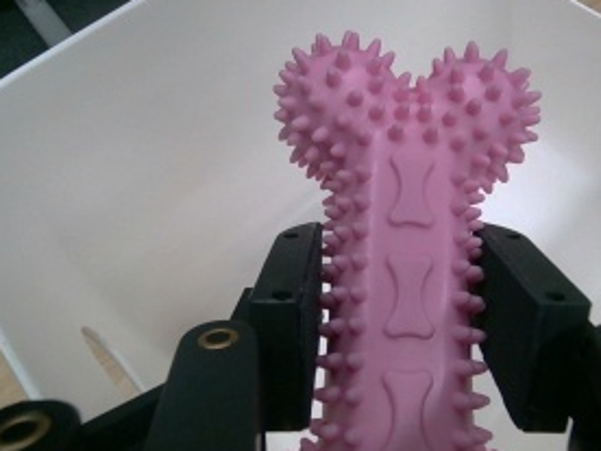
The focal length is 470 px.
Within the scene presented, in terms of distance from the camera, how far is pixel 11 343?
0.325 feet

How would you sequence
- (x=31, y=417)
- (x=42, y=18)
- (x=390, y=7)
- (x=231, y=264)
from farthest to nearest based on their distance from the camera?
1. (x=42, y=18)
2. (x=231, y=264)
3. (x=390, y=7)
4. (x=31, y=417)

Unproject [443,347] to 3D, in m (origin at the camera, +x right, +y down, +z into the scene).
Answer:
(0.024, 0.021, 0.077)

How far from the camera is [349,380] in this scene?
7.8 cm

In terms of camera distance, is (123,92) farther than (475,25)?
No

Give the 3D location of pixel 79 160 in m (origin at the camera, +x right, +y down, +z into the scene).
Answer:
(-0.070, -0.021, 0.160)

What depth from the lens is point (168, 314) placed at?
0.233 m

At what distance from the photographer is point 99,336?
0.512 feet

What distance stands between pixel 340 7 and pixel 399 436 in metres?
0.181

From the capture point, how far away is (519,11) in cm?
24.2

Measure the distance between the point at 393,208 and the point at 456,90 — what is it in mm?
27

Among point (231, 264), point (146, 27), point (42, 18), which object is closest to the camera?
point (146, 27)

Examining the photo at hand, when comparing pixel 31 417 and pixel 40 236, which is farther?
pixel 40 236

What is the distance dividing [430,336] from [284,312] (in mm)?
25

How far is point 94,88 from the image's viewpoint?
0.151 m

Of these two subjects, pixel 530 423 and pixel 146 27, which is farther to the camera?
pixel 146 27

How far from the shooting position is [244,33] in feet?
0.586

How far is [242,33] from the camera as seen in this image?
178 millimetres

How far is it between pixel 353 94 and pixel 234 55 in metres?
0.104

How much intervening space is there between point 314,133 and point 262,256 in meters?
0.169

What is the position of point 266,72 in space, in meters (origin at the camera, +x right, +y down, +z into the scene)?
(-0.013, -0.063, 0.198)

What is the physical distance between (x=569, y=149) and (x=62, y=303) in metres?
0.262

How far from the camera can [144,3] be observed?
0.479 ft
